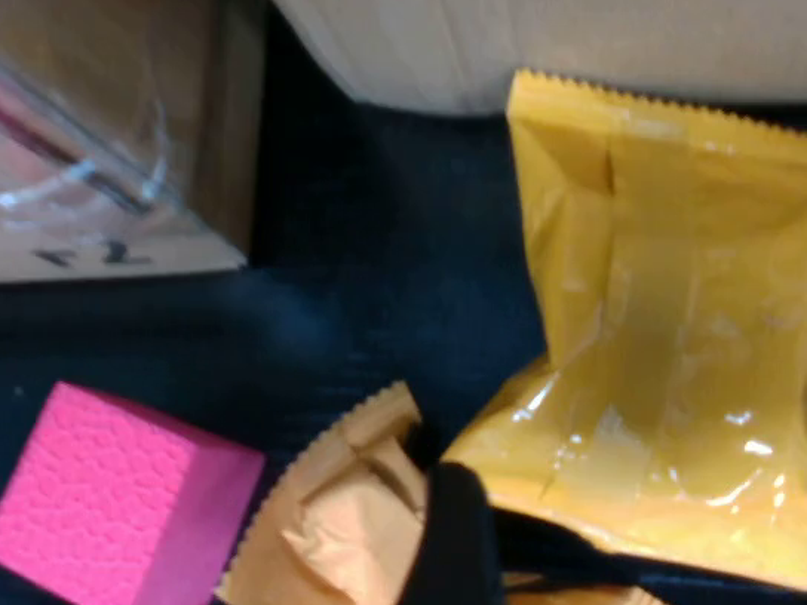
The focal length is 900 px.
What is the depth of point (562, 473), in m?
0.18
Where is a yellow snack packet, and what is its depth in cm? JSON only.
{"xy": [643, 358], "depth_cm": 18.4}
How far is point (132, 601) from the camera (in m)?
0.19
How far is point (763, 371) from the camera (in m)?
0.18
